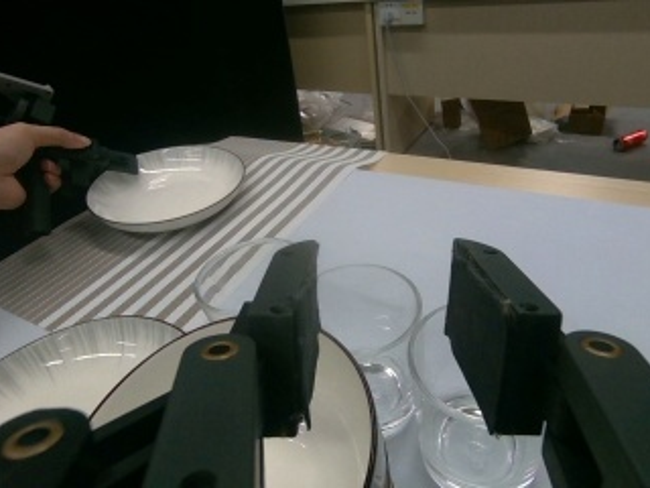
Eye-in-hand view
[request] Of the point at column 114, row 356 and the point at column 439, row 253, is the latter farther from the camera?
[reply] yes
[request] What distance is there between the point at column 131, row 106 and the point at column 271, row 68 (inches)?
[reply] Just about 24.8in.
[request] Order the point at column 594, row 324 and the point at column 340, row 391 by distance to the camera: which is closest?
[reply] It looks like the point at column 340, row 391 is nearer.
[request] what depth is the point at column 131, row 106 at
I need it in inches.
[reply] The camera is 36.5in from the point at column 131, row 106.
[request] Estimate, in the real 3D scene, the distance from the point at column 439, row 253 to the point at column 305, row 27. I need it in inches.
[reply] Roughly 67.3in.
